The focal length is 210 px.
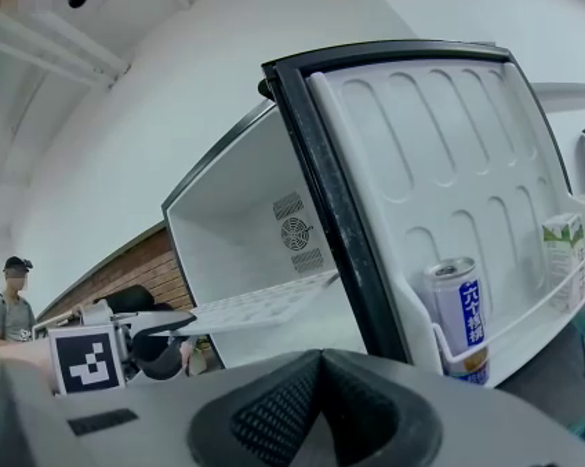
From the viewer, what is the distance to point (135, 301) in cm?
104.3

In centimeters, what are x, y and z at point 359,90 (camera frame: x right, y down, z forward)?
(6.8, -15.7, 19.3)

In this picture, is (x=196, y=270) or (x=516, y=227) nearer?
(x=516, y=227)

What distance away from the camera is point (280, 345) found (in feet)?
1.565

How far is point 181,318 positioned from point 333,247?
0.211m

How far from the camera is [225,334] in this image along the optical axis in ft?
1.520

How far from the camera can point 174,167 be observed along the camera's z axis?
3.453ft

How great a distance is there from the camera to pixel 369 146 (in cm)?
19.1

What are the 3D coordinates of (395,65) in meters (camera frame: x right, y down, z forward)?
(0.113, -0.202, 0.189)

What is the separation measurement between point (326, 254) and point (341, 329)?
0.179 meters

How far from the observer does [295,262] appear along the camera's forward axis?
53.1cm

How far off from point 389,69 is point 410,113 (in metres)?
0.062

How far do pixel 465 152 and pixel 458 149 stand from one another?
10 millimetres

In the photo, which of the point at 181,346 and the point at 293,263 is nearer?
the point at 181,346

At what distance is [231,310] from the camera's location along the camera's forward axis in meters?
0.250

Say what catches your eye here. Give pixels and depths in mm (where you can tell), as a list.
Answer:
- carton (562,250)
- door (436,203): 183 mm
- can (455,314): 129 mm

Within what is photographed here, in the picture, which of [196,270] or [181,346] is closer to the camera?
[181,346]

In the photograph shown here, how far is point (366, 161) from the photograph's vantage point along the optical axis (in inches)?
7.44
